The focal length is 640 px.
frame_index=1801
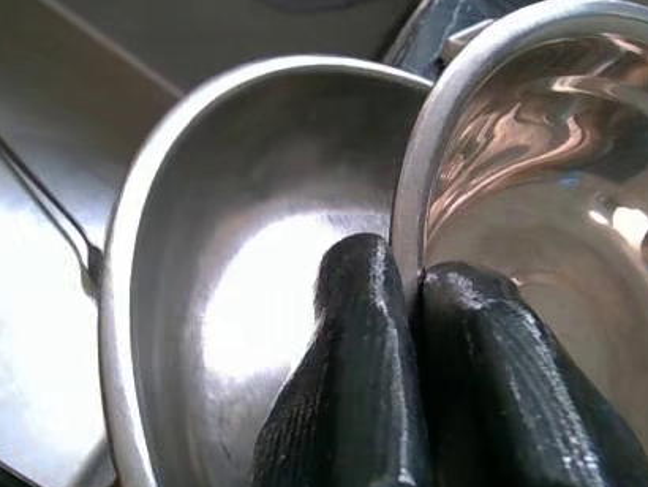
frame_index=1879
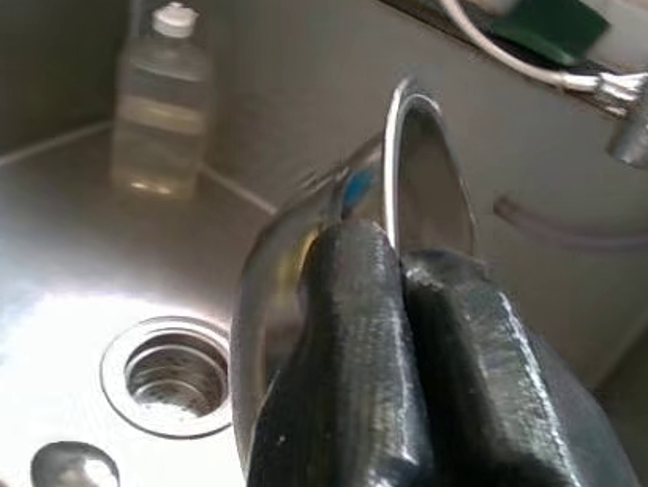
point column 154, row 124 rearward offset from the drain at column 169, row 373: 8.5 centimeters
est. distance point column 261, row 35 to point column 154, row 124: 12.1 centimeters
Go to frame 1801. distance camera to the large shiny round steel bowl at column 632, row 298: 16.3 centimeters
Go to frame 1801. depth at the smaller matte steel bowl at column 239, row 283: 14.6 centimeters
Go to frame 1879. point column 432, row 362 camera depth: 6.7 centimeters
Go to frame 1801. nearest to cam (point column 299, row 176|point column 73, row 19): point column 299, row 176
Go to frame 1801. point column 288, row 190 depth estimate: 16.7 centimeters
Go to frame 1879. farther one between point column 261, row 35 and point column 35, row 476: point column 261, row 35
